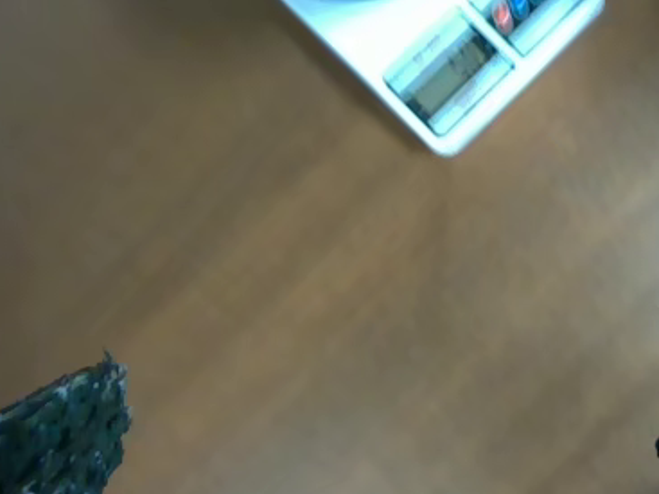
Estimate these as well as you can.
the scale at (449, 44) separation from fingertips = 30.4 centimeters
